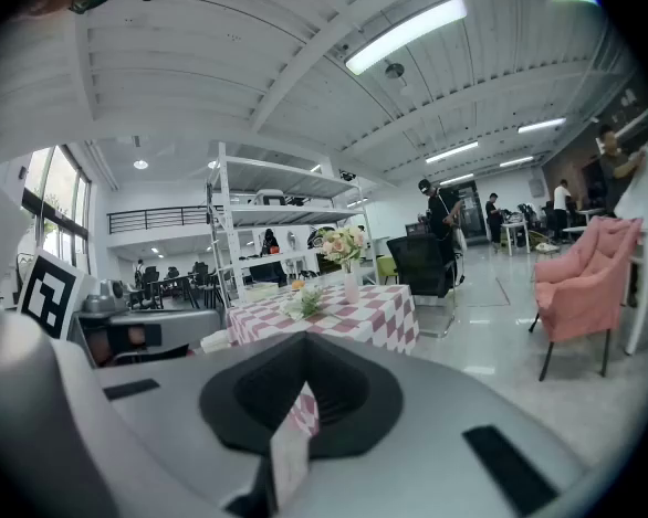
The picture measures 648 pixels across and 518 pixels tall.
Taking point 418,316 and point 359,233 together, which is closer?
point 359,233

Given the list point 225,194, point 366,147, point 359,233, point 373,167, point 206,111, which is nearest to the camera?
point 359,233

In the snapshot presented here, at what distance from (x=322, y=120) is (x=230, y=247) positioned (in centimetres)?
238.5

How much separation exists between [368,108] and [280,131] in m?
1.382

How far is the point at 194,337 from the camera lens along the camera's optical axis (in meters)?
0.113

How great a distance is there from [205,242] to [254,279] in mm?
4468

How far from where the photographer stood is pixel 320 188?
223.7 centimetres

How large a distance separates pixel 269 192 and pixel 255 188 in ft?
1.305

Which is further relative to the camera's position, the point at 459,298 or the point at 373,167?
the point at 373,167

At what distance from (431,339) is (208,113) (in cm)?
347.1

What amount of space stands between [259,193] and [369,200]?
183.96 inches

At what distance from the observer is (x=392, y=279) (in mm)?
3409

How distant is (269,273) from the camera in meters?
2.783

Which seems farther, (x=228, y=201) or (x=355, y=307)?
(x=228, y=201)

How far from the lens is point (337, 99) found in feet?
5.623

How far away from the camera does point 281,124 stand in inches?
77.41

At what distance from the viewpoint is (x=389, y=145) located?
3.044 metres

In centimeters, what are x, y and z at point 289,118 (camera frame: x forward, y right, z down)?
(190.2, -46.1, -199.5)

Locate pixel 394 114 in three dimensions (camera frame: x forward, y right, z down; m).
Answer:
(2.117, 1.199, -2.347)

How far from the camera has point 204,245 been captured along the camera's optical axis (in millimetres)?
5396

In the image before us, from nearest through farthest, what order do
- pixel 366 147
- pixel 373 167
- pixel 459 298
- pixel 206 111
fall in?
pixel 206 111 < pixel 459 298 < pixel 366 147 < pixel 373 167

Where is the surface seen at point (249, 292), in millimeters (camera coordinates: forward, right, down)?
(1161, -552, 251)

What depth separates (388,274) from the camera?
2836 mm
